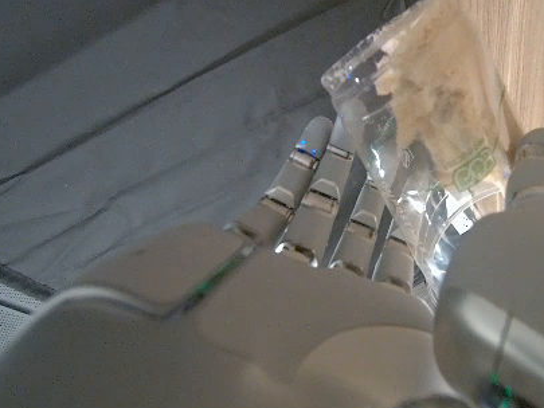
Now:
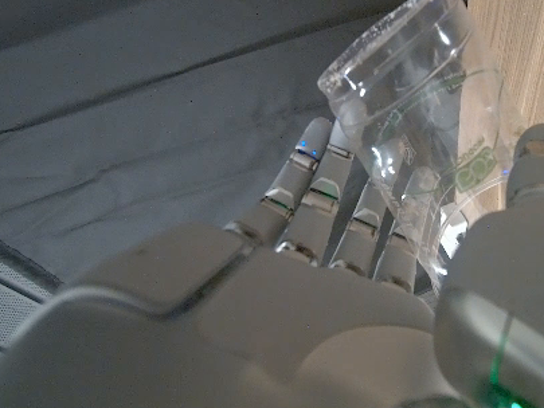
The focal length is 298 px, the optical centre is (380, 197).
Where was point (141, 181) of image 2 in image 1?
[149, 203]
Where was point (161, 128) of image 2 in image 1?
[159, 148]
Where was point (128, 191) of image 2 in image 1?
[138, 214]
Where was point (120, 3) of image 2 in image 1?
[98, 33]
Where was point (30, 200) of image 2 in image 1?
[49, 236]
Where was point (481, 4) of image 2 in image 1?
out of view
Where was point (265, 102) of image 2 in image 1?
[254, 107]
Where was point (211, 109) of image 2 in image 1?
[203, 122]
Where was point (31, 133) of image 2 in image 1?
[39, 173]
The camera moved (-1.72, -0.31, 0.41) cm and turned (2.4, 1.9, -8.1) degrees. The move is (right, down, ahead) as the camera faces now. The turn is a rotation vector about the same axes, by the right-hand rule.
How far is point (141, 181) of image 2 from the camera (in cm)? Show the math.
Same point in image 1: (149, 203)
Lens distortion: small
With the camera's turn undone = (149, 203) rotated by (-2.4, -1.9, 8.1) degrees = (134, 182)
Parallax in x = 134 - 141 = -7 px, too small to triangulate
Estimated depth ~ 49.9 cm
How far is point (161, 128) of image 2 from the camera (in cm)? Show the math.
Same point in image 1: (159, 148)
Lens distortion: small
With the camera's turn undone = (159, 148) rotated by (-2.4, -1.9, 8.1) degrees = (154, 128)
Parallax in x = 154 - 161 = -7 px, too small to triangulate
Estimated depth ~ 45.8 cm
